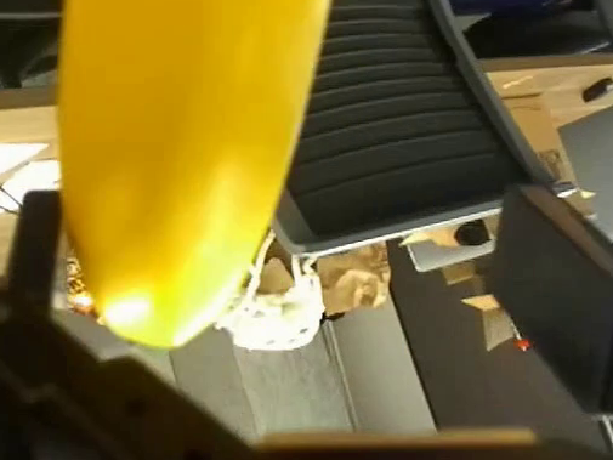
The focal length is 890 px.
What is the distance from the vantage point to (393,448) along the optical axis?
0.101 meters

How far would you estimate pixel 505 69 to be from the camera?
174.6 centimetres

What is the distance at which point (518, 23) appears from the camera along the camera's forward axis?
88.33 inches

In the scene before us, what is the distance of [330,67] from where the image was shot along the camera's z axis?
3.933 ft

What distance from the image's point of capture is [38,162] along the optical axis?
1.207m

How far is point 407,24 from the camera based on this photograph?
1306 millimetres

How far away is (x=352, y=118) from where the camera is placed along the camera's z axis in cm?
118.2

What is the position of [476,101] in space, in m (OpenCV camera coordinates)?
(0.231, -0.182, 1.315)

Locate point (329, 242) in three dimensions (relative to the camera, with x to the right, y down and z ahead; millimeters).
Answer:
(24, 14, 1078)

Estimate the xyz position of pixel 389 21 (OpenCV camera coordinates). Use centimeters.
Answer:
(11.2, -29.5, 129.0)

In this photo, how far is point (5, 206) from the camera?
138.2 centimetres

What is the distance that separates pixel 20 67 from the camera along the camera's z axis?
1180mm
